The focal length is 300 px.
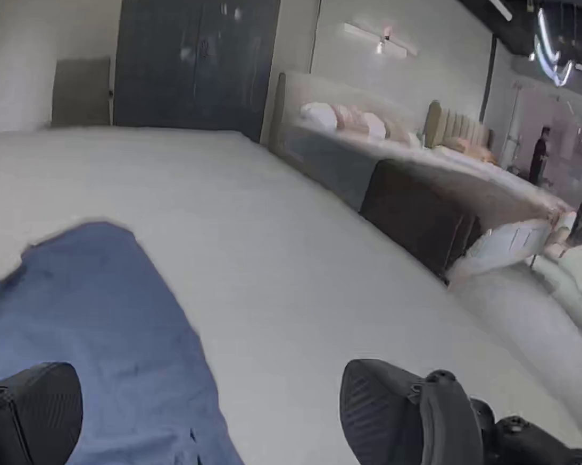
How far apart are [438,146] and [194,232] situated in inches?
171.74

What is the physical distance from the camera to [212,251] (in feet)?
1.310

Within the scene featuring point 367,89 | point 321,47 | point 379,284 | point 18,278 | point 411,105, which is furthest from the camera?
point 411,105

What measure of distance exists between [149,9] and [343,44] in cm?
198.3

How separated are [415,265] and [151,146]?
2.569ft

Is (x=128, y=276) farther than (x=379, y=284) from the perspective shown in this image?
No

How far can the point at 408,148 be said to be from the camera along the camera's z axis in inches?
106.07

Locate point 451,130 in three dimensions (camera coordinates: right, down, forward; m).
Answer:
(2.465, -1.452, 4.032)

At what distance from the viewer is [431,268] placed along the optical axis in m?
1.392

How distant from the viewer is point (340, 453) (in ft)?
0.635

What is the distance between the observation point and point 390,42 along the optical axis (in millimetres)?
3069

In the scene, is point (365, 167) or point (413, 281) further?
point (365, 167)

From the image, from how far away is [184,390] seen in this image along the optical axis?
0.667 ft

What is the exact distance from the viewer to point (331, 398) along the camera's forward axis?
23.9cm

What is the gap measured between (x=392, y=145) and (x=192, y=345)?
8.281 feet

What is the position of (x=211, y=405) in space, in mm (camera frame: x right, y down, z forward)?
(-54, 132, 200)

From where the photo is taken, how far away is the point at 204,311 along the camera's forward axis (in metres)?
0.293

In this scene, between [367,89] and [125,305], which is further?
[367,89]

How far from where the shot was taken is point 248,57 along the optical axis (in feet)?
8.237

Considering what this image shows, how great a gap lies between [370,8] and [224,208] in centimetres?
347.5

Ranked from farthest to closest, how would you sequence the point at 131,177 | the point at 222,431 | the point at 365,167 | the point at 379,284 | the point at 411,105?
the point at 411,105 → the point at 365,167 → the point at 131,177 → the point at 379,284 → the point at 222,431

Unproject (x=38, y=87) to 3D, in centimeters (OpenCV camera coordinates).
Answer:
(-202.8, -124.2, 169.5)

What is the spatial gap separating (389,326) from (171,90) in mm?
2681
